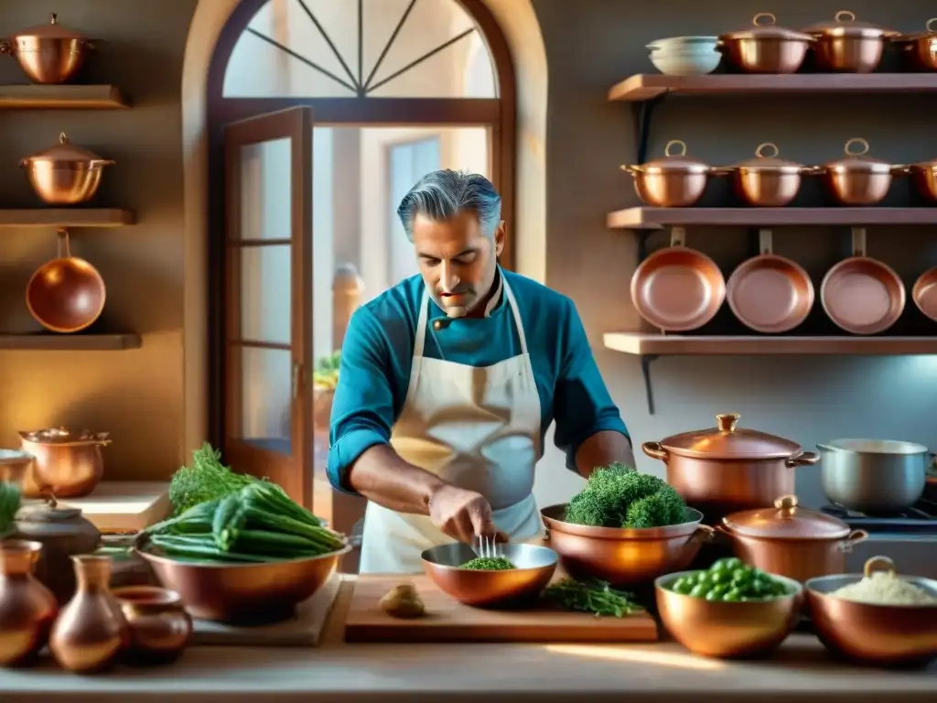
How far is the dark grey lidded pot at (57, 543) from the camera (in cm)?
197.8
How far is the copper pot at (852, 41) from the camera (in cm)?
391.8
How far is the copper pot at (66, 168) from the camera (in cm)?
397.9
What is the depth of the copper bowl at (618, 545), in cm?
208.2
